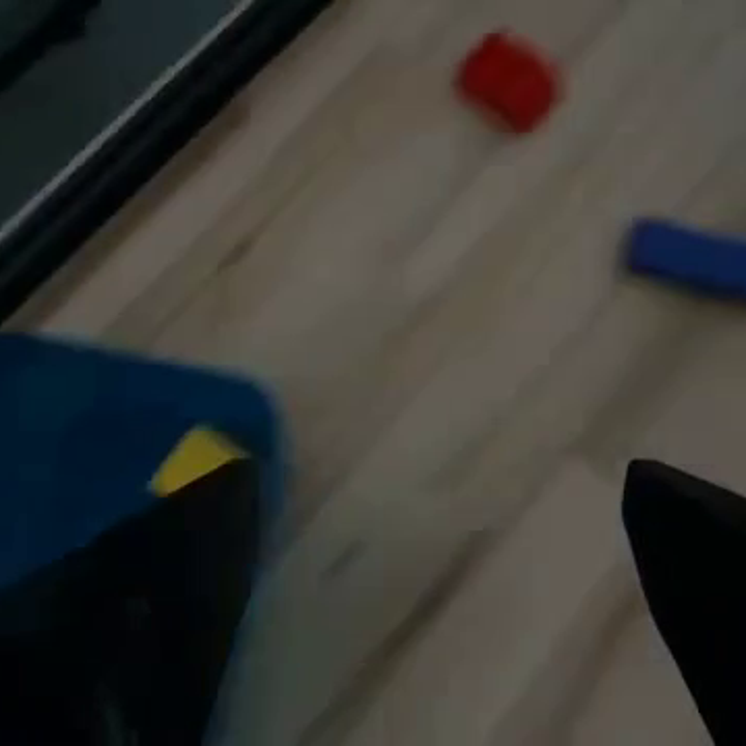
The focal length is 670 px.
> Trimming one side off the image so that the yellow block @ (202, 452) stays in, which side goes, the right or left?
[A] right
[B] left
A
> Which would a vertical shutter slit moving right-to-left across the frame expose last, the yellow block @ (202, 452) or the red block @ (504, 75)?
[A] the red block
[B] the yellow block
B
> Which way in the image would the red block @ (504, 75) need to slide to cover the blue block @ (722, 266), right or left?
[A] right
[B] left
A
